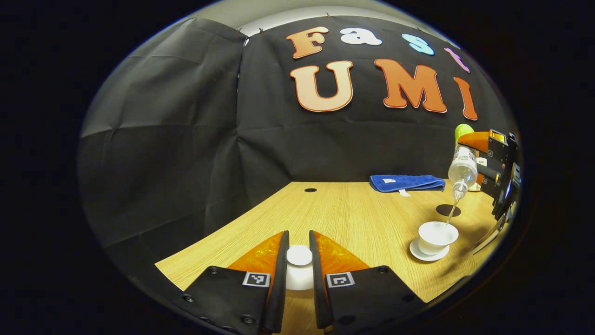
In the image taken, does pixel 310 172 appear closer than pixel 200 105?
No

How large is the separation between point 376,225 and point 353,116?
56.8 cm

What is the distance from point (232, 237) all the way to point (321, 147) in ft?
2.073

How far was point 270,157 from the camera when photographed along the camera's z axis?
0.831m

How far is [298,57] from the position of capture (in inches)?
24.90

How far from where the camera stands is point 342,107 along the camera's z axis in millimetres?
659

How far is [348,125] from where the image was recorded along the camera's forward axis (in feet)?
2.236

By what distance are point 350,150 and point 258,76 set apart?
2.380 feet

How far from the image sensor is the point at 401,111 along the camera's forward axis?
21.27 inches

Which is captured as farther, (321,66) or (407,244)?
(321,66)

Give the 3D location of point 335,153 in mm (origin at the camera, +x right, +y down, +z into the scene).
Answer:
(196, -93, 755)

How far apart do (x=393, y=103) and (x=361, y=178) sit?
0.482 metres

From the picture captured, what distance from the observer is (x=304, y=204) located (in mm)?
548

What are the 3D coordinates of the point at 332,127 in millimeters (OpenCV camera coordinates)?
(174, -243, 713)

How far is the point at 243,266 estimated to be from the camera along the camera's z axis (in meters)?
0.076

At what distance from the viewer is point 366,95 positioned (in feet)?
1.930

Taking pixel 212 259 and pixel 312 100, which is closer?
pixel 212 259

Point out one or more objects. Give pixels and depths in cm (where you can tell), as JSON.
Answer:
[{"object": "coaster", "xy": [448, 210]}, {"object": "white teacup lid", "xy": [299, 256]}, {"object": "worktop", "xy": [344, 218], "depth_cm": 40.4}]
